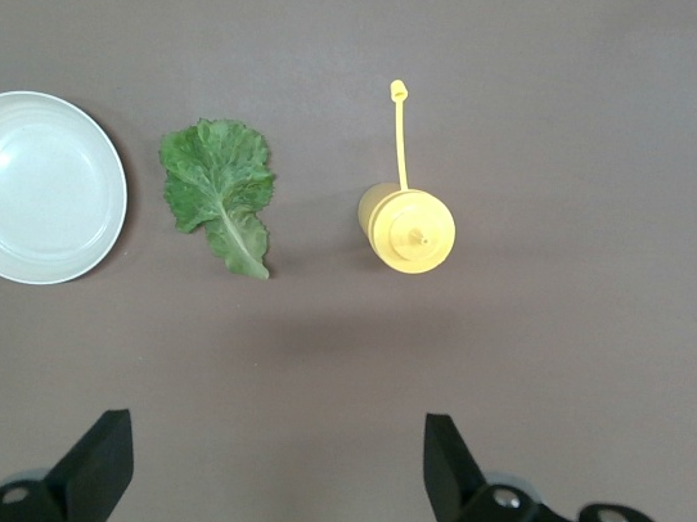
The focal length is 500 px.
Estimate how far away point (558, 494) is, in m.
0.59
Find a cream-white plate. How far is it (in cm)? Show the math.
Position in the image: (31, 184)
Edge pixels: (31, 91), (31, 283)
Size in pixels = 283 - 91 = 192 px
Real size ≈ 19.9 cm
Distance = focal length × real size / size in pixels = 500 × 19.9 / 192 = 51.8 cm
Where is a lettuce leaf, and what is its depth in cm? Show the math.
Position in the image: (214, 160)
Edge pixels: (216, 121), (216, 255)
Size in pixels = 255 - 121 = 134 px
Real size ≈ 14.1 cm
Distance = focal length × real size / size in pixels = 500 × 14.1 / 134 = 52.6 cm
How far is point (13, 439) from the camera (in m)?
0.58
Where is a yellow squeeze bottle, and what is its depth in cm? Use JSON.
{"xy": [408, 224], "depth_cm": 36.2}
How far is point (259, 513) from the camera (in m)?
0.60
